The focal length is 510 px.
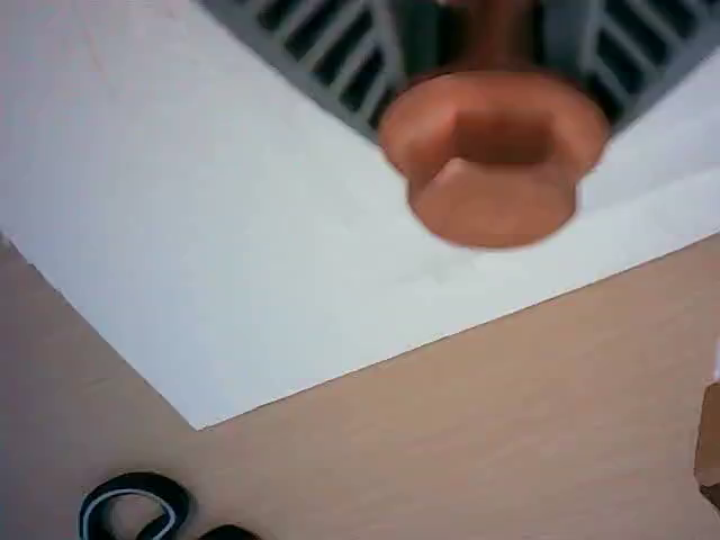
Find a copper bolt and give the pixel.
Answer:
(489,158)

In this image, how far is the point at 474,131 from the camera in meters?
0.07

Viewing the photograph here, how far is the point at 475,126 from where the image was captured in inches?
2.71

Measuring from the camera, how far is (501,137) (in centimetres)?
6.9

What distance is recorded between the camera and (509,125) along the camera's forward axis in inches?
2.70
